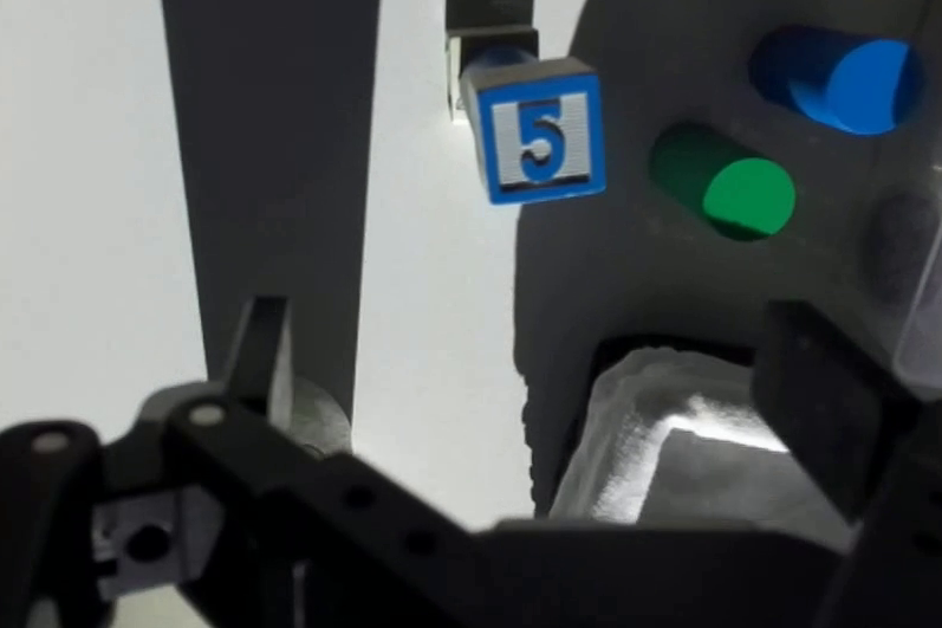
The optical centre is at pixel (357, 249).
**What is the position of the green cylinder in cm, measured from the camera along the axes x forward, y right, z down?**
27.7, 11.3, -2.4

